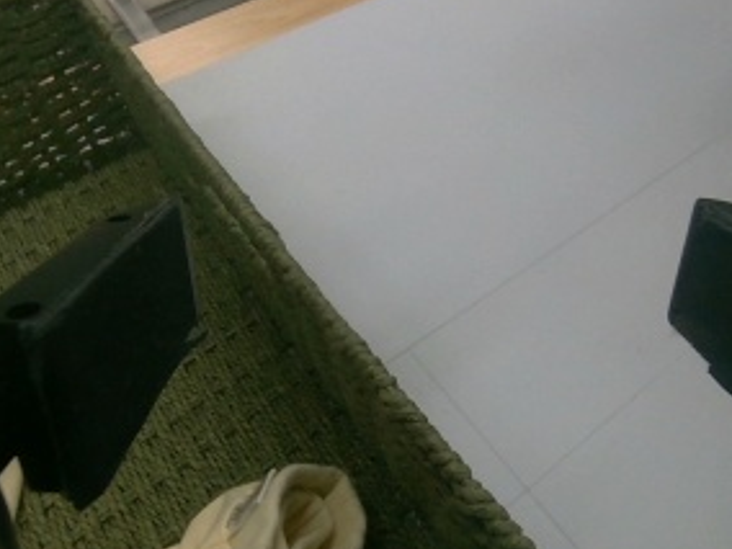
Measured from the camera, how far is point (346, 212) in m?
0.35

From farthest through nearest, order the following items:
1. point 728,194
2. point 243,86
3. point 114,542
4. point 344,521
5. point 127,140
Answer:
1. point 243,86
2. point 127,140
3. point 728,194
4. point 114,542
5. point 344,521

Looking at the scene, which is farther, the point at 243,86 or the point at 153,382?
the point at 243,86

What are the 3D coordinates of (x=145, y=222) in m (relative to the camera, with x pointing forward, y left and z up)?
(0.083, 0.032, 0.007)

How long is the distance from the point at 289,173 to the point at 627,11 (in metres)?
0.33

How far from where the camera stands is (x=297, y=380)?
0.28m

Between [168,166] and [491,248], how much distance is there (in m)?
0.20

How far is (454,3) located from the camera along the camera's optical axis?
1.593ft

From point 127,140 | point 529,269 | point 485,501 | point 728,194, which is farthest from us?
point 127,140

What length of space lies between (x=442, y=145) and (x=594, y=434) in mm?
214

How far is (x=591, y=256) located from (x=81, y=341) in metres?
0.31

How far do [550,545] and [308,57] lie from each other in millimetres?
382

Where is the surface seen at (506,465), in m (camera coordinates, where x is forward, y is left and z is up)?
(0.258, -0.066, -0.090)

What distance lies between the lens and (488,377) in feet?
0.93

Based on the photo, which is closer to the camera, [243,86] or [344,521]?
[344,521]

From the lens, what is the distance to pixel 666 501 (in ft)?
0.81

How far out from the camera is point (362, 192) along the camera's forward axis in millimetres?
364

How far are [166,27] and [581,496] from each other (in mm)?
1739

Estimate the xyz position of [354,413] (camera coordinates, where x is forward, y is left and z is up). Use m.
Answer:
(0.235, 0.005, -0.058)

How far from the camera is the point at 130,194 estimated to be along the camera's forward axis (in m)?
0.36

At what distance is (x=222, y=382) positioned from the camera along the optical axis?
0.29m

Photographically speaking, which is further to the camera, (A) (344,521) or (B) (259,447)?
(B) (259,447)

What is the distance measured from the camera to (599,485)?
0.25 meters
